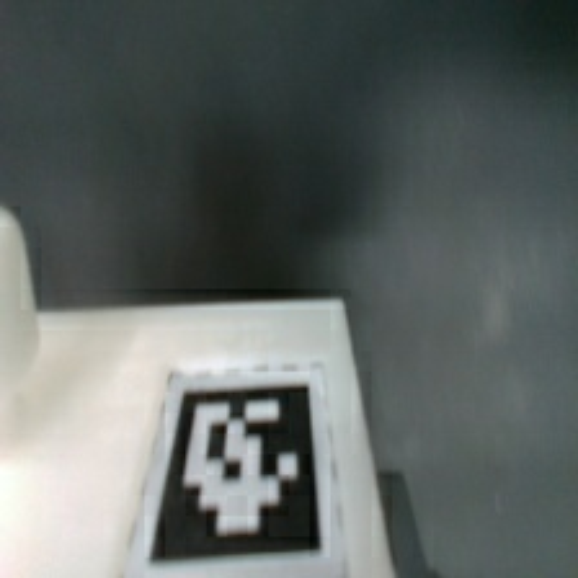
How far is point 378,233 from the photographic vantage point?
101mm

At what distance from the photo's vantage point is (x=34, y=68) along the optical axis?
0.103 meters

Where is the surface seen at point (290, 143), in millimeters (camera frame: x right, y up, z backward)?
(-1, 19, -98)

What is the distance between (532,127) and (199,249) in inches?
3.21

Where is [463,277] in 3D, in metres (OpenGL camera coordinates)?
(0.042, 0.001, -0.101)

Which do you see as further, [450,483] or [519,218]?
[450,483]

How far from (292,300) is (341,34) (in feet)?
0.135

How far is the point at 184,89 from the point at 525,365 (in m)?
0.094

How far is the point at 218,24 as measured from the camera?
0.303 ft

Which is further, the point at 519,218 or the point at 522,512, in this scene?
the point at 522,512

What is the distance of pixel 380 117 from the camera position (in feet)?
0.304

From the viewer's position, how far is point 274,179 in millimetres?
102

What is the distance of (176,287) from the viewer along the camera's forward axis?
116 mm

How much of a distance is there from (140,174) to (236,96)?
0.098ft

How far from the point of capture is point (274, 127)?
9.8 cm

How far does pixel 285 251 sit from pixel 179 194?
0.029 m

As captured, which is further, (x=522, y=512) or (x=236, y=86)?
(x=522, y=512)

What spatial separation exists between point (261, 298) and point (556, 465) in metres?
0.085

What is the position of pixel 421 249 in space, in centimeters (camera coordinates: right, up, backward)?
(3.2, 0.5, -10.0)

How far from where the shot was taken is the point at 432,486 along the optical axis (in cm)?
12.1

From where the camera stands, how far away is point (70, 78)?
0.103 meters
